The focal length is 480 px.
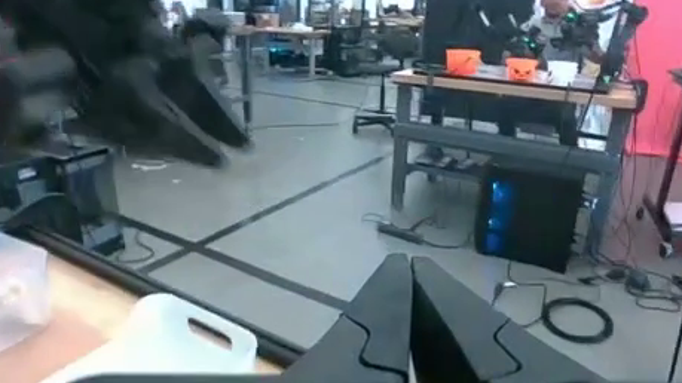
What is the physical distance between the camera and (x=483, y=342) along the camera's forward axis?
66 mm

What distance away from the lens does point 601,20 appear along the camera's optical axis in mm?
2404

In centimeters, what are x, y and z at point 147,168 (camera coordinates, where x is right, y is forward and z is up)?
(-141.3, 359.9, 16.9)

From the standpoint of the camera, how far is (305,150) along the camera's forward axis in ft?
13.301

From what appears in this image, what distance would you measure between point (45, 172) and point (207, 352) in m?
2.105

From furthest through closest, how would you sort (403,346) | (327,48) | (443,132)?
(327,48), (443,132), (403,346)

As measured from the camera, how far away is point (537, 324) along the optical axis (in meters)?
1.889

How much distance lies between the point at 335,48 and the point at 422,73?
2937 millimetres

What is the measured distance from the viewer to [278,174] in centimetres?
353.7

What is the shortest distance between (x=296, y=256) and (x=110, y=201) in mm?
968

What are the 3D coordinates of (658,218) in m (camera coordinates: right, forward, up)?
(1.719, 2.506, -0.150)

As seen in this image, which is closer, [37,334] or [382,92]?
[37,334]

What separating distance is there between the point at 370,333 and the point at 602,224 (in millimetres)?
2547

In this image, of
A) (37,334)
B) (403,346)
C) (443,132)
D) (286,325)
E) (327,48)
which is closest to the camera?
(403,346)

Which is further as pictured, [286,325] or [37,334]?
[286,325]

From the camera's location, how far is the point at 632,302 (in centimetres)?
202.9

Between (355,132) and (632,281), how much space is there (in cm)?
292.4

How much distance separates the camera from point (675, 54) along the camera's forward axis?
3304 mm

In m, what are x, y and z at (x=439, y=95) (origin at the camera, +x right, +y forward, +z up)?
(0.582, 2.818, 0.565)

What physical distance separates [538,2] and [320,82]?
357.1cm

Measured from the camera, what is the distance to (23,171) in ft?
6.907

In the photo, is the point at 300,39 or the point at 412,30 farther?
the point at 300,39

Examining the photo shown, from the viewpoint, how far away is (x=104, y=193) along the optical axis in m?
2.401
